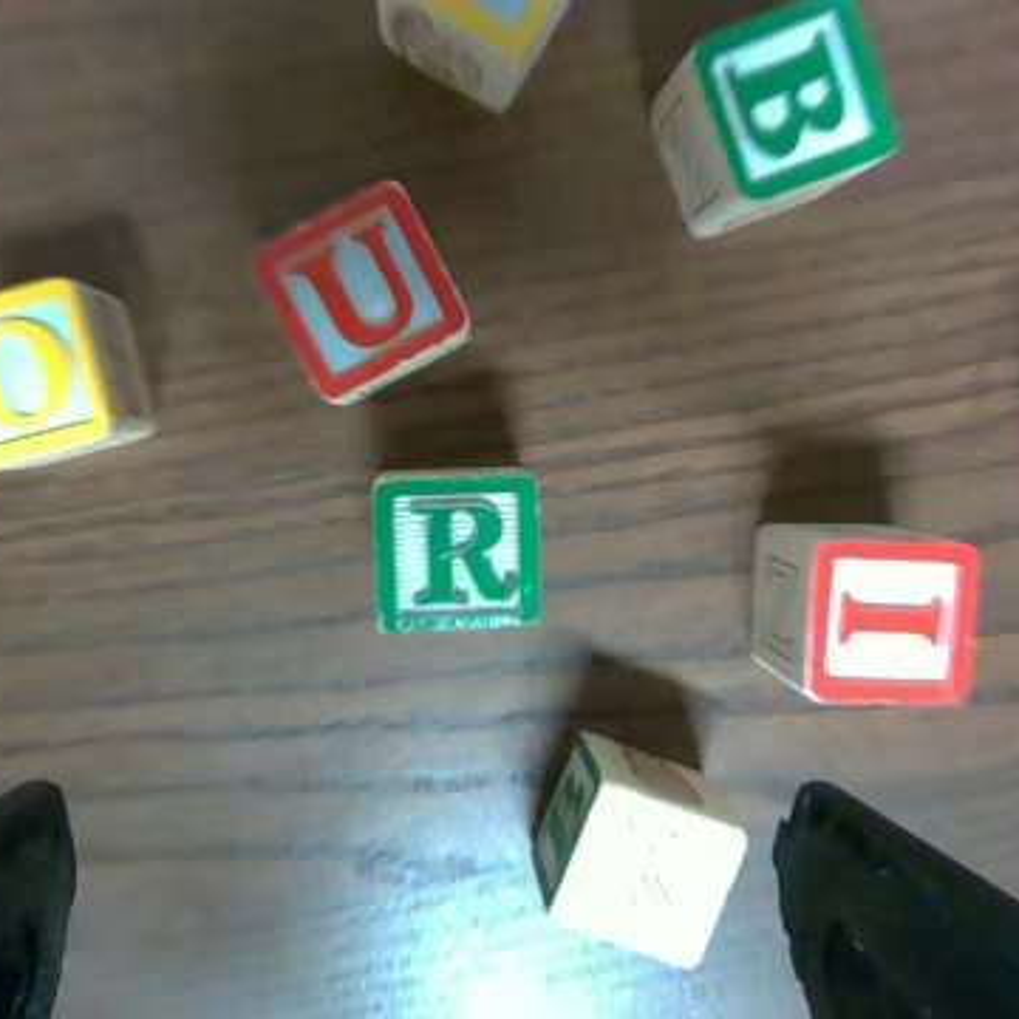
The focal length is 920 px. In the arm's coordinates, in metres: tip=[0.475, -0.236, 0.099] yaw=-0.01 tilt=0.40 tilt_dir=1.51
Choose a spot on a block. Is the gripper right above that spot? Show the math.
Block: pixel (771, 117)
Where the gripper would land: (402, 638)
Gap right in the picture ≈ 0.063 m
Gap up in the picture ≈ 0.099 m
Picture right, in the arm's axes = (cos(yaw), sin(yaw)) = (cos(-0.01), sin(-0.01)) = (1.000, -0.010)
Picture up, in the arm's axes = (-sin(yaw), cos(yaw)) = (0.010, 1.000)
Move = gap right * picture right + gap up * picture up = 0.063 * (1.000, -0.010) + 0.099 * (0.010, 1.000) = (0.064, 0.098) m
Target = tip + move = (0.475, -0.236) + (0.064, 0.098) = (0.539, -0.138) m
Length of the move = sqrt(0.064^2 + 0.098^2) = 0.117 m
Lined up (within 0.02 m)? 0.117 >= 0.02, so no
